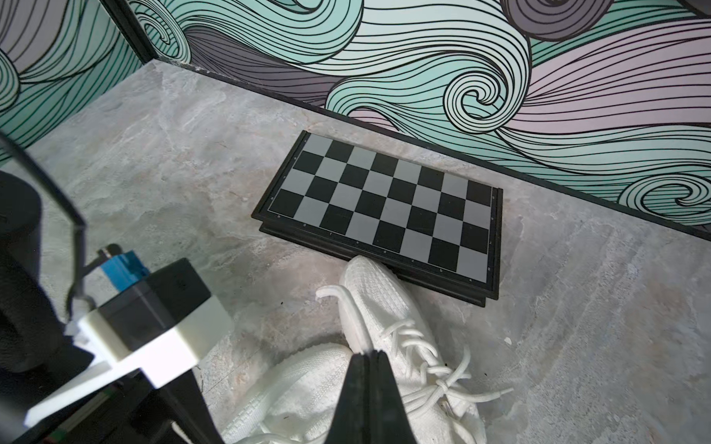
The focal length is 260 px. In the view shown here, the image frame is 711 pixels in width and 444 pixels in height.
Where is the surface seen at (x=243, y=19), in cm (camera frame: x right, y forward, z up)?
(-19.9, 46.5, 33.8)

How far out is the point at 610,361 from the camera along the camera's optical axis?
30.5cm

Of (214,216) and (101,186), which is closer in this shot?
(214,216)

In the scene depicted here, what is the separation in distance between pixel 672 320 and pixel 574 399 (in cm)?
18.5

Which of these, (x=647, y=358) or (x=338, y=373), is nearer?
(x=338, y=373)

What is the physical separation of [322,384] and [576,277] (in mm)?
358

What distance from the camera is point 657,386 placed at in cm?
29.4

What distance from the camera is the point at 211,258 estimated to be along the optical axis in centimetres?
36.7

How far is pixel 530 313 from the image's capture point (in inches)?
12.91

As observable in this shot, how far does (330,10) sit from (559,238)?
47.4 centimetres

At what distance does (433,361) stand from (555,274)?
24.1 centimetres

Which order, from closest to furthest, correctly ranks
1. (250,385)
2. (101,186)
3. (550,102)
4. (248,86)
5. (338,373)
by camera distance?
(338,373) < (250,385) < (550,102) < (101,186) < (248,86)

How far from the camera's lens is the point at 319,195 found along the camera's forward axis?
0.359 m

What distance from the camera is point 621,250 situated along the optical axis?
1.209 feet

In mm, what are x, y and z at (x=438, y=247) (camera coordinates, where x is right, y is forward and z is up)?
(107, 330, -29)

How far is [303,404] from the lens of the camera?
25.8 cm

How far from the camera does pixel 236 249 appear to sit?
1.224 feet
